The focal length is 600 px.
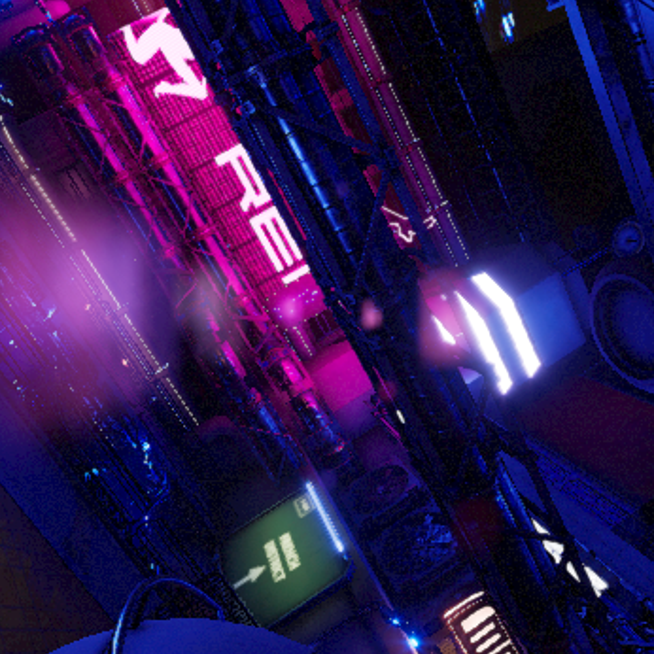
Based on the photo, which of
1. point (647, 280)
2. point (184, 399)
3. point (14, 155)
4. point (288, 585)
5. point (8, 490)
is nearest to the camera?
point (8, 490)

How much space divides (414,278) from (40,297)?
2068 cm

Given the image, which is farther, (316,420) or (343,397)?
(343,397)

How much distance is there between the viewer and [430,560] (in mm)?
27037

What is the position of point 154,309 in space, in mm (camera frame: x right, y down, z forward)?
(-11925, -1295, 41892)

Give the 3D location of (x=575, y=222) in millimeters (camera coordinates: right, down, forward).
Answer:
(31333, -13314, 75480)

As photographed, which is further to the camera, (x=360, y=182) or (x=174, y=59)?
(x=174, y=59)

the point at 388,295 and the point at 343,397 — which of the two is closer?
the point at 388,295

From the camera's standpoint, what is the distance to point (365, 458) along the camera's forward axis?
38041mm

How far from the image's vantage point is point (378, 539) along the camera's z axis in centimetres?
2938

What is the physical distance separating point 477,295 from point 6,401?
32398 millimetres

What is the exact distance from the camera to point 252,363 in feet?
145

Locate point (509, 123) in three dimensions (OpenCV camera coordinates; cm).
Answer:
(1514, -1693, 4961)

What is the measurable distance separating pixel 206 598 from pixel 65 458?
10.2m

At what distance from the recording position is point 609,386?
4233cm

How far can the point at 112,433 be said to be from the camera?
31.6m

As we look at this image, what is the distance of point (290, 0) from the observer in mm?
40449

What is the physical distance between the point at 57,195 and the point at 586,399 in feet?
125

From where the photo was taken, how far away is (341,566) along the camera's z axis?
81.6 ft

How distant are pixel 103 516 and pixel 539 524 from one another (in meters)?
15.9

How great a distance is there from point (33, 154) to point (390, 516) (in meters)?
30.6

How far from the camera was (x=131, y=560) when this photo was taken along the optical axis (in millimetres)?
18782

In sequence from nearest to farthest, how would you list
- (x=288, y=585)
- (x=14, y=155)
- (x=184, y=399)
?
(x=288, y=585)
(x=14, y=155)
(x=184, y=399)
